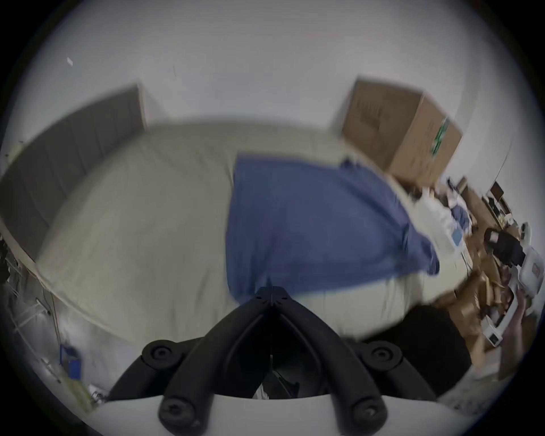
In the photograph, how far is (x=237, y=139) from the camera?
0.649 metres

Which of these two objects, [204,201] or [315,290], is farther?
[204,201]

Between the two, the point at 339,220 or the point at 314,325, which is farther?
the point at 339,220

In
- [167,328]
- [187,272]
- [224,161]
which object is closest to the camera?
[167,328]

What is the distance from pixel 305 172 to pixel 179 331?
53.1 centimetres

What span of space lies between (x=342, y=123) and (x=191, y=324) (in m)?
1.382

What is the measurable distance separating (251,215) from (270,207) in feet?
0.165

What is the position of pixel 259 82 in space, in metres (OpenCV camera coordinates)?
(-0.082, -0.868, 0.787)

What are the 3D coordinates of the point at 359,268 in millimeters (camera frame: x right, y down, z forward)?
(181, 103, 295)

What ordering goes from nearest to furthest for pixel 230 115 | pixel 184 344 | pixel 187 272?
pixel 184 344
pixel 187 272
pixel 230 115

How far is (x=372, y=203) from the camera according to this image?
44.4 cm

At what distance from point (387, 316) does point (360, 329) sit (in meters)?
0.075

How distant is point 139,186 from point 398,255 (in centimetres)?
75.6

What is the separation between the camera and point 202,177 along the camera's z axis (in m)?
0.429

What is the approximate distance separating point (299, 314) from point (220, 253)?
0.234m

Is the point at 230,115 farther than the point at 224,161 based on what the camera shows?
Yes

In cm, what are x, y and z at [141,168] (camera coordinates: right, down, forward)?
(-48.3, -18.6, 44.6)

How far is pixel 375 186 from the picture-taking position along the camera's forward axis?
500mm

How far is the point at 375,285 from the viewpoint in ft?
0.889

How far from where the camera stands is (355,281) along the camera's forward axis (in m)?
0.275

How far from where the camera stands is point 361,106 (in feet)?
2.583

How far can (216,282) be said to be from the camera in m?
0.245

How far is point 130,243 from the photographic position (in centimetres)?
25.8
